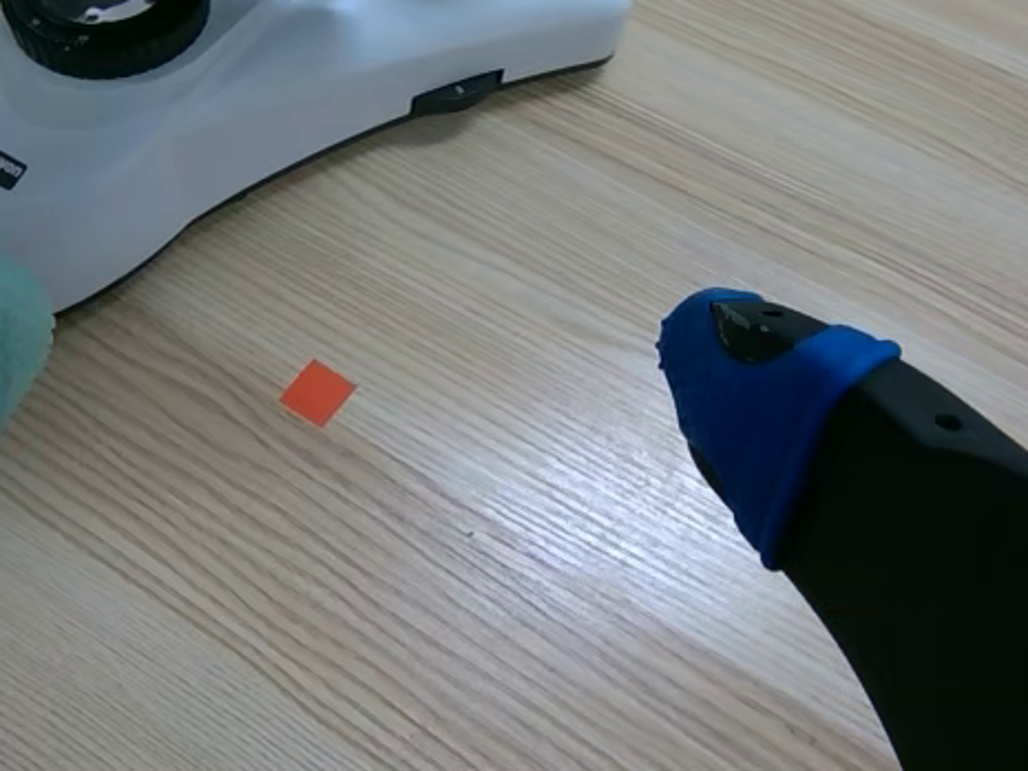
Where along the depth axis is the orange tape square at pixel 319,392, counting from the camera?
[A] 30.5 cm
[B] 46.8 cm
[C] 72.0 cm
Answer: [A]
